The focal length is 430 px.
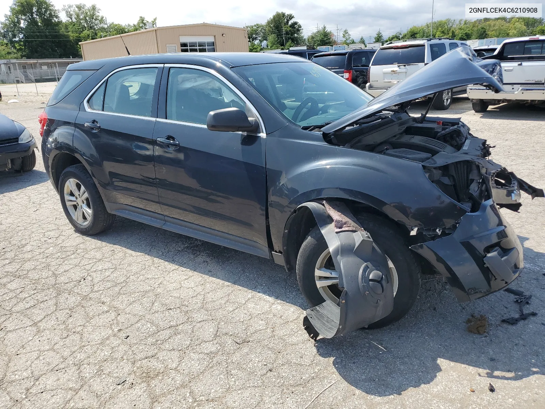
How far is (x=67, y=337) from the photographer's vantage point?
3070 millimetres

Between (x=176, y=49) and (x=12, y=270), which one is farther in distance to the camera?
(x=176, y=49)

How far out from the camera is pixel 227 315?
3.22 m

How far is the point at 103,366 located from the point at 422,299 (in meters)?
2.30

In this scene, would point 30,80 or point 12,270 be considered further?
point 30,80

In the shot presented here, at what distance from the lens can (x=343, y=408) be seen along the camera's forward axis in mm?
2330

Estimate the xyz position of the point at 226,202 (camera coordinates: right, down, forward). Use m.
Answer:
(-0.36, -0.01, 3.40)

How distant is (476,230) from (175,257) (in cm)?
277

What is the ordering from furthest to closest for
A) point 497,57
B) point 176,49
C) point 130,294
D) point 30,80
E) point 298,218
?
point 30,80 > point 176,49 > point 497,57 > point 130,294 > point 298,218

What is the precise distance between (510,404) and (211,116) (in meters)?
2.55

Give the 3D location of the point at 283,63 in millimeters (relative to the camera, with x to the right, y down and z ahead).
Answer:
(100, -1312, 3979)

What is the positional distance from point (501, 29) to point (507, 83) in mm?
78085

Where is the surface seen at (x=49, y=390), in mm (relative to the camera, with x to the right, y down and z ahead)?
(-1357, 1127, 2596)

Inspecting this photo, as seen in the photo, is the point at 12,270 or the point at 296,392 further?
the point at 12,270

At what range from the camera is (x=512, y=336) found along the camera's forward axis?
279 cm

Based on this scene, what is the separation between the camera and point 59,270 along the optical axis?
4.05 metres

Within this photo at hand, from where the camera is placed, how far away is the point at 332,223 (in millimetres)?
2701

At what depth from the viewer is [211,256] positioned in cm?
418

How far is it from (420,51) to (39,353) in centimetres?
1179

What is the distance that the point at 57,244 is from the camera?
182 inches

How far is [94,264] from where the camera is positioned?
415 cm

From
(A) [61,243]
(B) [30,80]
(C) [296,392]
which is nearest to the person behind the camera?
(C) [296,392]

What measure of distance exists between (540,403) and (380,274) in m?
1.04
